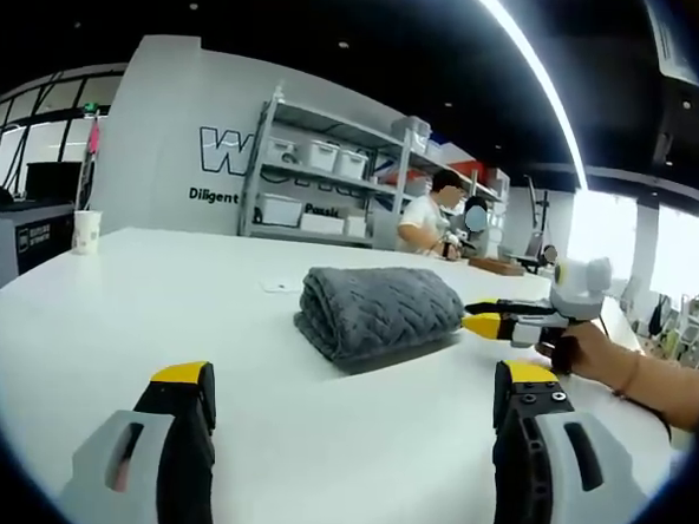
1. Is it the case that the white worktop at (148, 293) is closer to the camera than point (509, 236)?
Yes
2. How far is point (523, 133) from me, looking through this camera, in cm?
Roughly 287.2 centimeters.
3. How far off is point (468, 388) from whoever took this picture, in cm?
19.3 centimeters or so.
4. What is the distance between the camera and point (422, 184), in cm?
Somewhere near 306.7 centimeters.
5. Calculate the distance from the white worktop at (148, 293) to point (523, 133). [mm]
~4516 millimeters
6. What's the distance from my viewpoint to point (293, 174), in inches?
About 98.3 inches.
